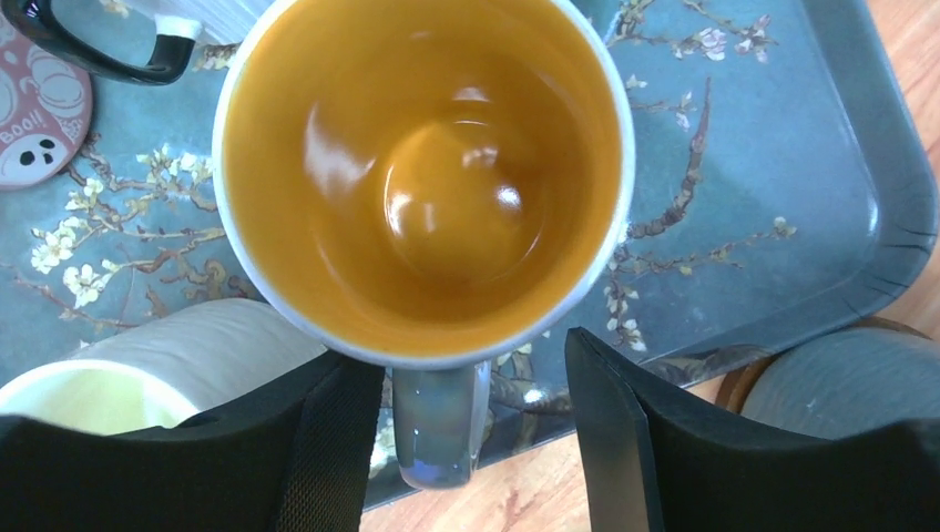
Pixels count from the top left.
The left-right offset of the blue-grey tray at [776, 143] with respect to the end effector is 12.9 centimetres to the right.
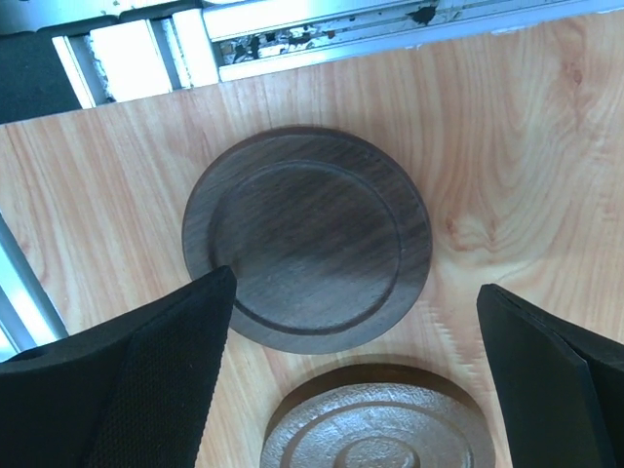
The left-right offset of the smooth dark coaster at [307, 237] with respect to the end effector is 1.7 centimetres to the left.
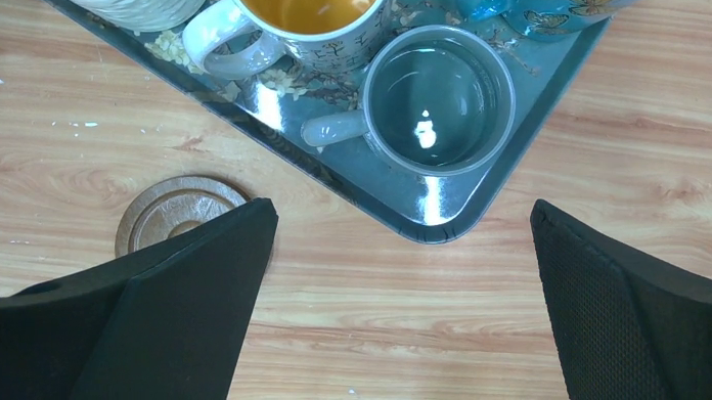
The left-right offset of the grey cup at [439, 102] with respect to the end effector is 2.4 centimetres to the right.
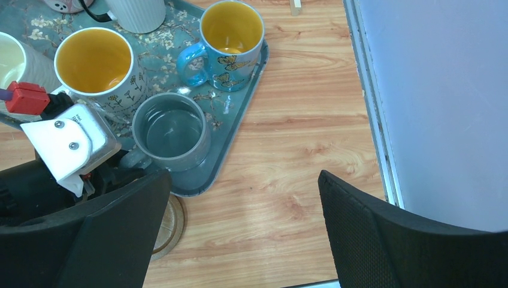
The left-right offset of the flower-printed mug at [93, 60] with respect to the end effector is 20.5 centimetres to the left.
